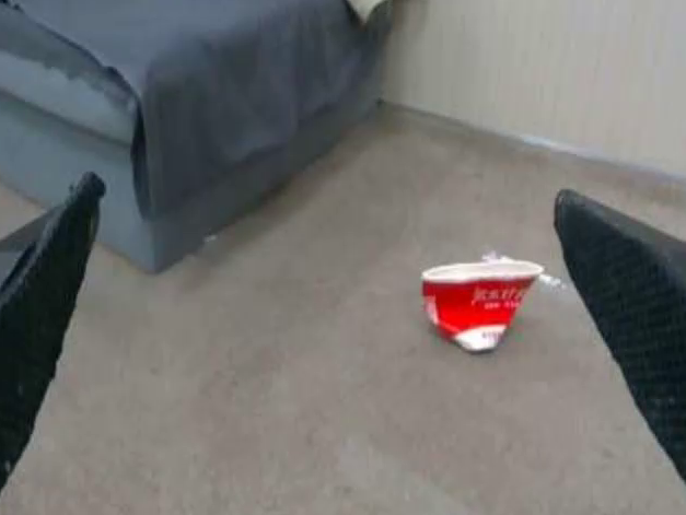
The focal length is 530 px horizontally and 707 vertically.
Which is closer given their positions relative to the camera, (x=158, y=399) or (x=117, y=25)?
(x=158, y=399)

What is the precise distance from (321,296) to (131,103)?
0.34m

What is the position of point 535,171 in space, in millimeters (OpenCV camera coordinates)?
(392, -134, 1136)

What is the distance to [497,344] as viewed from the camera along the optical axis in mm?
750

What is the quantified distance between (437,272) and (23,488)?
0.51 m

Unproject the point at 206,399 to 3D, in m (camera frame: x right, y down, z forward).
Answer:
(-0.167, 0.130, 0.649)

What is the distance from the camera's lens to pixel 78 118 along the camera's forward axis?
0.75 metres

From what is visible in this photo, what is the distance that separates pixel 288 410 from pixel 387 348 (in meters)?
0.16

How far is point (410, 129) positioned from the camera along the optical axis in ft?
4.17

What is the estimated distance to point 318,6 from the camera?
0.94 metres

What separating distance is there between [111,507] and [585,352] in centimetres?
60.2

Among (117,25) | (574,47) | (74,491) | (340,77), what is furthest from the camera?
(574,47)

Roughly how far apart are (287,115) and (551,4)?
597mm

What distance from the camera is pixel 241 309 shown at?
2.532 ft

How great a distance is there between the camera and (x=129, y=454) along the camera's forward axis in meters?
0.59

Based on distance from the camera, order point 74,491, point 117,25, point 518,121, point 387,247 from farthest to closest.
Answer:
point 518,121, point 387,247, point 117,25, point 74,491

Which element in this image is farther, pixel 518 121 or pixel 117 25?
pixel 518 121

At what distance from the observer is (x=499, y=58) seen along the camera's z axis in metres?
1.20

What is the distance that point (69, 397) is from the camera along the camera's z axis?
2.101 feet

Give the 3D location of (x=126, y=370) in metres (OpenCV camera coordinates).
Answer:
(-0.281, 0.110, 0.679)

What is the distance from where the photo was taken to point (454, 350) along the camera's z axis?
2.411 ft

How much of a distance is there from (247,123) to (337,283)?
0.23 m

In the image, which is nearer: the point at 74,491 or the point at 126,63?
the point at 74,491
